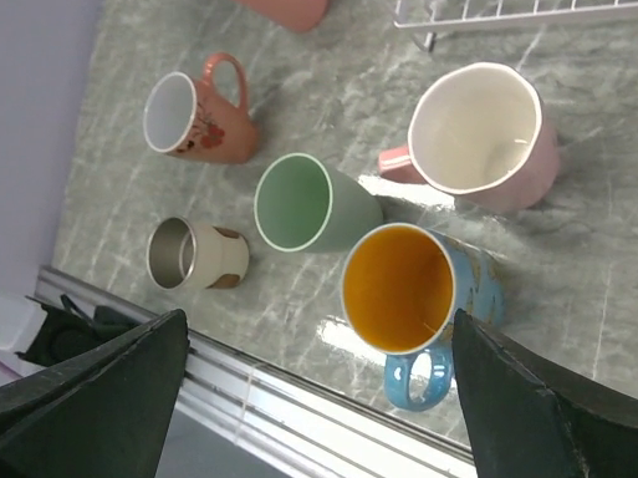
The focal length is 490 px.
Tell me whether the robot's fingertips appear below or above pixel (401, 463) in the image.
above

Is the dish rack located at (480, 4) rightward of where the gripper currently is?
yep

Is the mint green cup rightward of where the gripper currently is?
nope

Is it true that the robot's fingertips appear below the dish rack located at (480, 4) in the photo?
yep

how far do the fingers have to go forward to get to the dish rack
0.361 meters

